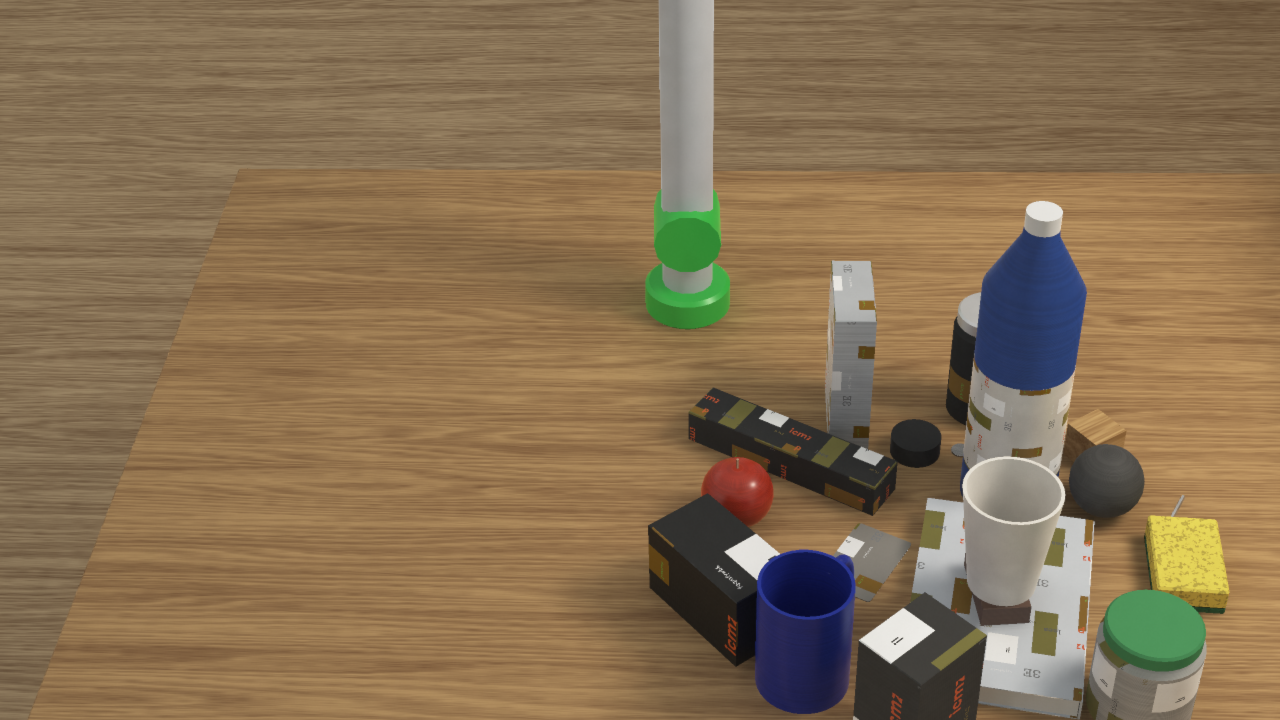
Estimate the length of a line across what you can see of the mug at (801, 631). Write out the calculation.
True size ≈ 7.7 cm
Opposite edges: (756, 630), (852, 633)
Size in the image = sqrt((852 - 756)^2 + (633 - 630)^2) = 96 px
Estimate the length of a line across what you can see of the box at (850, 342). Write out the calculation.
True size ≈ 17.0 cm
Opposite edges: (846, 440), (855, 261)
Size in the image = sqrt((855 - 846)^2 + (440 - 261)^2) = 179 px
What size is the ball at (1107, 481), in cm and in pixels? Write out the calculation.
True size ≈ 6.5 cm
Opposite edges: (1080, 454), (1132, 506)
Size in the image = sqrt((1132 - 1080)^2 + (506 - 454)^2) = 74 px
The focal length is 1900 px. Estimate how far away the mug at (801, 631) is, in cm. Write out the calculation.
Distance = focal length * true size / size in the image = 1900 * 7.7 / 96 = 152.4 cm
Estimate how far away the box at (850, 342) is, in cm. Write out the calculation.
Distance = focal length * true size / size in the image = 1900 * 17.0 / 179 = 180.4 cm
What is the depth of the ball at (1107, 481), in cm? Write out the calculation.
Distance = focal length * true size / size in the image = 1900 * 6.5 / 74 = 166.9 cm
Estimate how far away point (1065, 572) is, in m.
1.646
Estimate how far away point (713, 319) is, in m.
1.963
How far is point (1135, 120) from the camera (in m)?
3.682
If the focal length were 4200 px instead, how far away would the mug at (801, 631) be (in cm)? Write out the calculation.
Distance = focal length * true size / size in the image = 4200 * 7.7 / 96 = 336.9 cm
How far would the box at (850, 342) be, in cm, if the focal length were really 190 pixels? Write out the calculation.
Distance = focal length * true size / size in the image = 190 * 17.0 / 179 = 18.0 cm
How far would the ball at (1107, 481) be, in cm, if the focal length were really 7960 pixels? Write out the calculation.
Distance = focal length * true size / size in the image = 7960 * 6.5 / 74 = 699.2 cm
